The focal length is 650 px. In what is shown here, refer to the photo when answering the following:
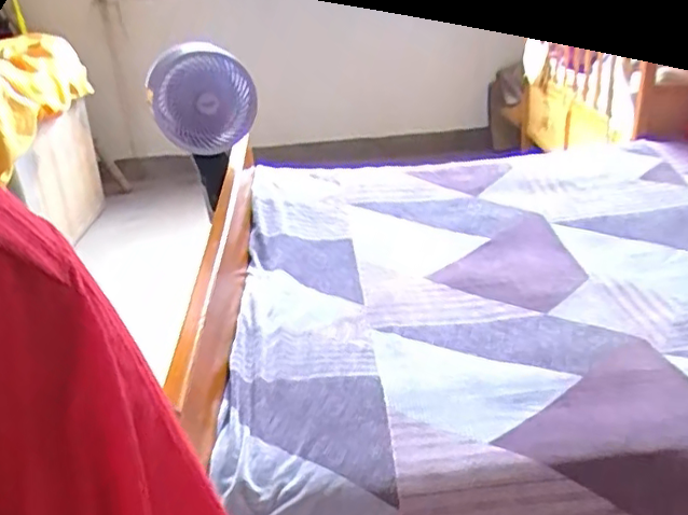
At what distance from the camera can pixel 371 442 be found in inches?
41.10

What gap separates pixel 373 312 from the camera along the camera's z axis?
1.406 metres

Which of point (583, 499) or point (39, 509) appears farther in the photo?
point (583, 499)

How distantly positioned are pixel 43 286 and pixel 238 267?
1324mm

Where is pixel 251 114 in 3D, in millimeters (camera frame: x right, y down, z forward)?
(-221, -342, 1551)

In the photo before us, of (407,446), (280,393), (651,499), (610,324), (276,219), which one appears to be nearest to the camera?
(651,499)

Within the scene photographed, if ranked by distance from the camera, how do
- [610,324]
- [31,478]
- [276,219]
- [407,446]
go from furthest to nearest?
[276,219], [610,324], [407,446], [31,478]

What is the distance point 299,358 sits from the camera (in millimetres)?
1257

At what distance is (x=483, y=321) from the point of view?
136.5 centimetres

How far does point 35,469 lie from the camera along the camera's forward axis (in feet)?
0.585

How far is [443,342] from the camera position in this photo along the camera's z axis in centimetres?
133.5

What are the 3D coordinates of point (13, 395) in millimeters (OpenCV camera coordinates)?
(-90, 38, 176)

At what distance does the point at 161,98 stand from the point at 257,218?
38.9 centimetres

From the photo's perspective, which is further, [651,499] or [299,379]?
[299,379]

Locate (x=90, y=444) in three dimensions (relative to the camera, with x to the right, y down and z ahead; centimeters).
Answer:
(-7.3, 5.4, 18.7)

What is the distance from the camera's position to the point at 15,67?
2.319m

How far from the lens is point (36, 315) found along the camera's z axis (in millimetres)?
182

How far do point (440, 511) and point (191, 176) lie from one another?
2.216 m

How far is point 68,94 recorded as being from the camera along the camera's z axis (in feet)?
7.887

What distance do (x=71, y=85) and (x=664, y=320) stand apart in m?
2.172

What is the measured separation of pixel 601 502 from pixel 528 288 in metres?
0.552

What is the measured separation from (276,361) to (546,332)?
0.534 metres

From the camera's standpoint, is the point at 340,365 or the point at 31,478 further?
the point at 340,365
